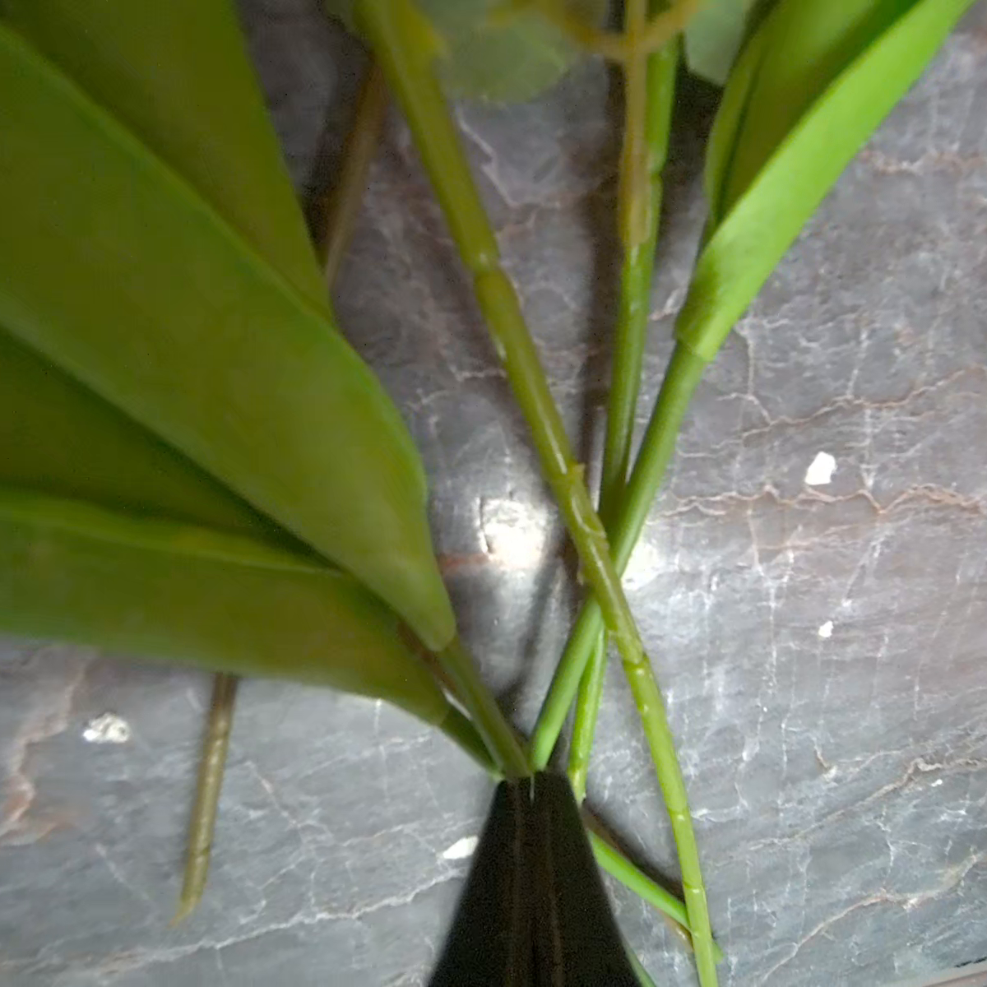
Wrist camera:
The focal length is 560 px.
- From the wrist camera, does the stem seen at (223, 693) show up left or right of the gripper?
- From what I can see, left.
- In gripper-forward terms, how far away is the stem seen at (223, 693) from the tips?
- 1 centimetre or so.
